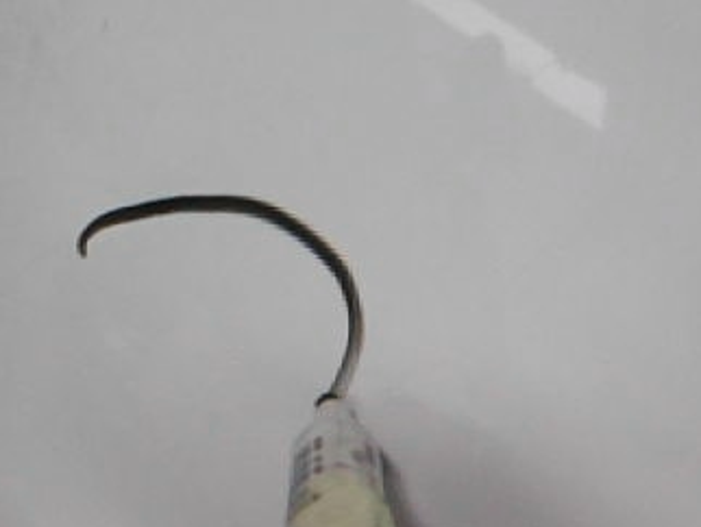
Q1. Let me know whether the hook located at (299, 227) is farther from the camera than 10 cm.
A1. yes

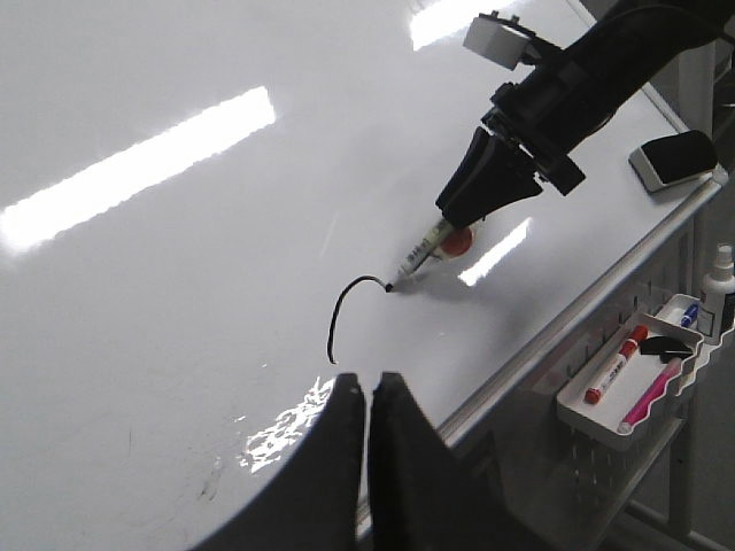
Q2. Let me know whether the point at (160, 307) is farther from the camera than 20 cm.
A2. yes

